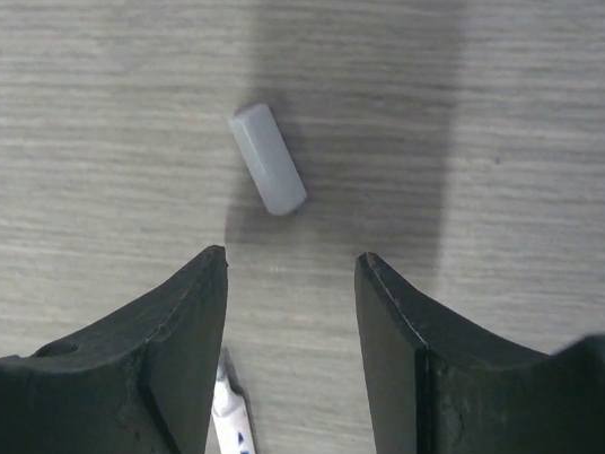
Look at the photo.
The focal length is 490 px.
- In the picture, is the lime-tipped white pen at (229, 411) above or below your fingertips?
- Below
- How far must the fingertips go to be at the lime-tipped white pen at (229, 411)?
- Approximately 6.9 cm
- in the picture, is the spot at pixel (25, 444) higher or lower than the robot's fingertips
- Lower
